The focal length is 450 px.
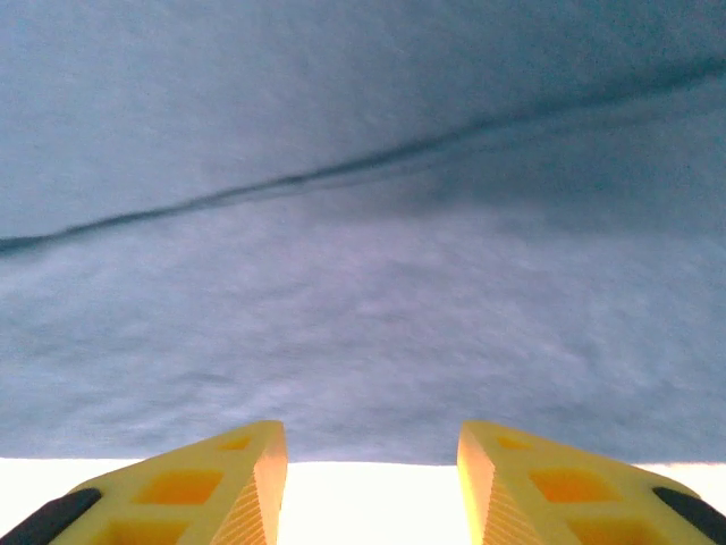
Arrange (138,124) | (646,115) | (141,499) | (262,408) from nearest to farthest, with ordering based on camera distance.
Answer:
(141,499) < (646,115) < (138,124) < (262,408)

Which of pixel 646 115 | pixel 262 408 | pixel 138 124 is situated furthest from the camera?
pixel 262 408

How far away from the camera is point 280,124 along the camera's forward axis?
5.93 inches

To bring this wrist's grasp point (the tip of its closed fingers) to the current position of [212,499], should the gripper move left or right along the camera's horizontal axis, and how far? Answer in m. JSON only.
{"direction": "left", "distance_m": 0.022}

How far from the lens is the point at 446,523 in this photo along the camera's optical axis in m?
0.182

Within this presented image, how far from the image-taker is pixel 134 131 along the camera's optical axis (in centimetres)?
16.3

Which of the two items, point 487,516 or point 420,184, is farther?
point 420,184

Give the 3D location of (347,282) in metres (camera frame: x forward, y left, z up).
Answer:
(0.162, 0.006, -0.002)

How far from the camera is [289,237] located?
162mm

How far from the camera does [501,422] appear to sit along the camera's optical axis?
164 mm

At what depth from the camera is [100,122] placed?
0.165 metres

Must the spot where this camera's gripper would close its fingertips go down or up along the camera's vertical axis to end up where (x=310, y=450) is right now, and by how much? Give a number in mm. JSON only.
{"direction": "down", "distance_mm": 39}

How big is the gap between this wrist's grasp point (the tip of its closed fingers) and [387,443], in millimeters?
91

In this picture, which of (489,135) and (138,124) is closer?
(489,135)

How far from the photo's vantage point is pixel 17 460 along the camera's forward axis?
232 millimetres

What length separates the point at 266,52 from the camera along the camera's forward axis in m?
0.145

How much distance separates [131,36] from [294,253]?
0.094 meters

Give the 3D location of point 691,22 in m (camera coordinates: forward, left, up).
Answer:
(0.118, -0.087, 0.068)

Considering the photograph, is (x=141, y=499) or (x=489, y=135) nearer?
(x=141, y=499)

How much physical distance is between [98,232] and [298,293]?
0.089 meters

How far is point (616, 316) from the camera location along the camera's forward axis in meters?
0.144

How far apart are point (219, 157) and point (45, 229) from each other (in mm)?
90

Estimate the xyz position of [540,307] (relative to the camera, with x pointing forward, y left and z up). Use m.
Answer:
(0.148, -0.059, -0.010)

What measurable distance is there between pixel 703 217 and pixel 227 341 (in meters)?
0.170

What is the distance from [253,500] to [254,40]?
5.38 inches

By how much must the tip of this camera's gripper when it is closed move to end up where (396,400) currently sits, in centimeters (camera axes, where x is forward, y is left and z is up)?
(7.8, -1.1, -1.3)

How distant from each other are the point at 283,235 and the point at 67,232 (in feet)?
0.318
